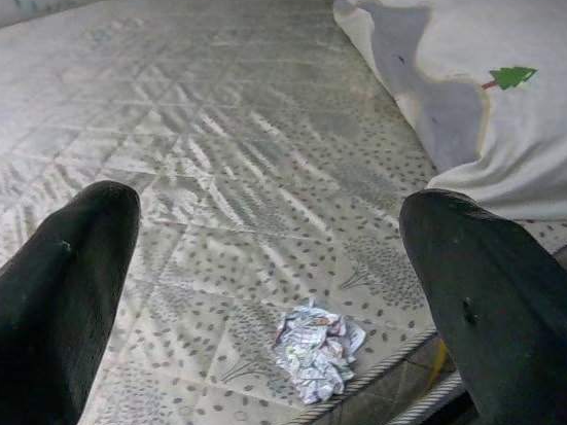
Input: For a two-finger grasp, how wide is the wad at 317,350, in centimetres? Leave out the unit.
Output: 7.2
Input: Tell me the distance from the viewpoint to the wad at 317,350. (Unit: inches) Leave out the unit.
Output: 15.3
